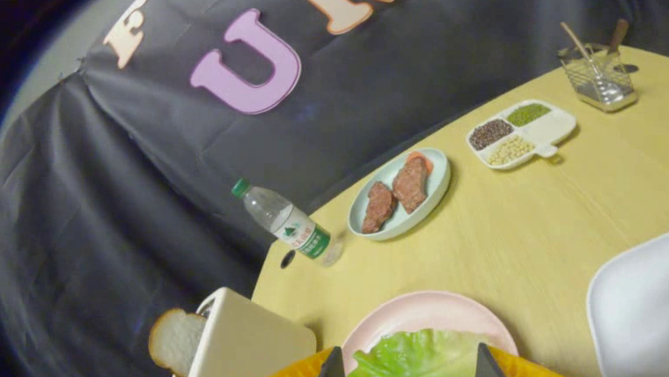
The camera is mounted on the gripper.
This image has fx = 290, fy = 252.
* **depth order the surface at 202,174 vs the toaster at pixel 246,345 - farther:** the surface at 202,174
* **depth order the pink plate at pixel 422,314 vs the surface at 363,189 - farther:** the surface at 363,189
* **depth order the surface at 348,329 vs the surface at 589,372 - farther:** the surface at 348,329
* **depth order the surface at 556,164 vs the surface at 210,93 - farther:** the surface at 210,93
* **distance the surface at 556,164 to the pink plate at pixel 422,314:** 27 cm
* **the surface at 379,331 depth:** 27 cm
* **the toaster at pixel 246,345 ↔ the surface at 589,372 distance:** 34 cm
